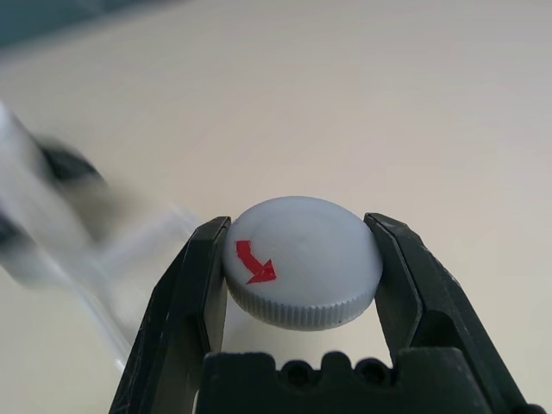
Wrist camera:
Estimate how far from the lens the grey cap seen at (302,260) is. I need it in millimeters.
103 mm.
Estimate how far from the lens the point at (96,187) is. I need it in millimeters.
371 mm.
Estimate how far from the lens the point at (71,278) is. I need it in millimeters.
298 mm.
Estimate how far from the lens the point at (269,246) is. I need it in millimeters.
107 mm.
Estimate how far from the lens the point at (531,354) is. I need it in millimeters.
219 mm.
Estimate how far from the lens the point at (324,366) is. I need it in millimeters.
62 mm.
